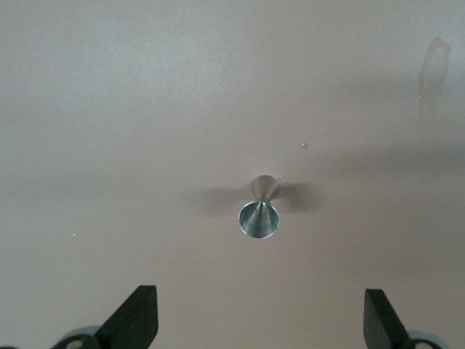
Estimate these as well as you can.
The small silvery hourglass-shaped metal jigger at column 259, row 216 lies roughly 10.7 inches from the fingertips.
